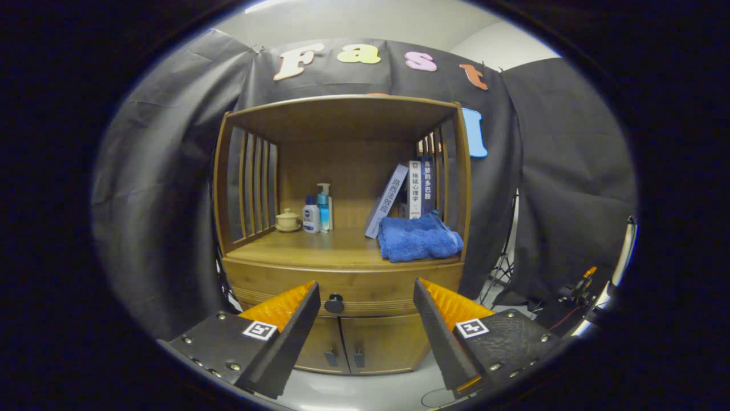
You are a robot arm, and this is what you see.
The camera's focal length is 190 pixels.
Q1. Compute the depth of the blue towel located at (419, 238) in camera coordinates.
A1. That's 35.0 centimeters.

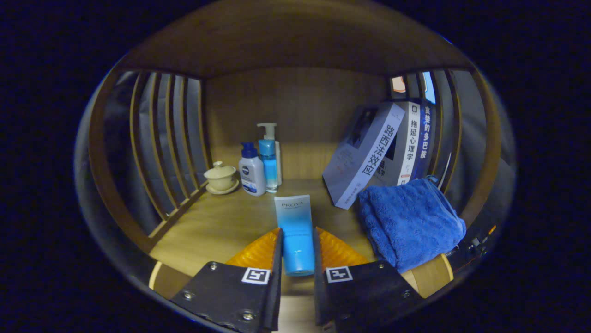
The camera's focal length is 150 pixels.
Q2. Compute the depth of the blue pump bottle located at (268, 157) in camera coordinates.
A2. That's 33.3 centimeters.

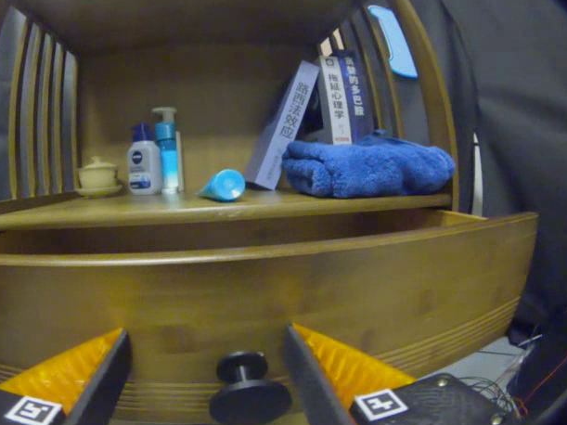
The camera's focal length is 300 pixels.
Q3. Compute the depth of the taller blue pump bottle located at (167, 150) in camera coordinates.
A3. That's 50.1 centimeters.

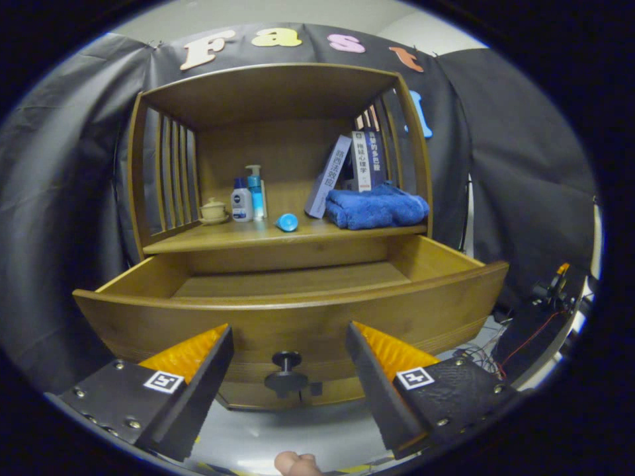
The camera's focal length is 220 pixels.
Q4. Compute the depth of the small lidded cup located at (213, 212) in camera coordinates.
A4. That's 55.0 centimeters.

